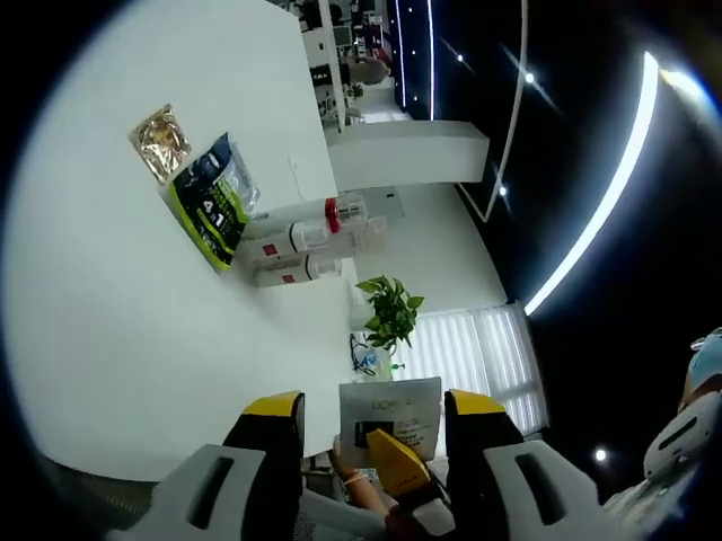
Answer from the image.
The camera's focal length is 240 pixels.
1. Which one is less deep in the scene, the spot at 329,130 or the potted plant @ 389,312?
The potted plant @ 389,312.
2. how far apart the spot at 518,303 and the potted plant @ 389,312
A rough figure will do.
Approximately 8 feet.
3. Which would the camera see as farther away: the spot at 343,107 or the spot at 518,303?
The spot at 518,303.
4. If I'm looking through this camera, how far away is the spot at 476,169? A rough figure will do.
Approximately 9 feet.
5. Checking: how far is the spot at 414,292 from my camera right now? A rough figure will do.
Approximately 9 feet.
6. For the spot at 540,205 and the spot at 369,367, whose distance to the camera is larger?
The spot at 540,205.
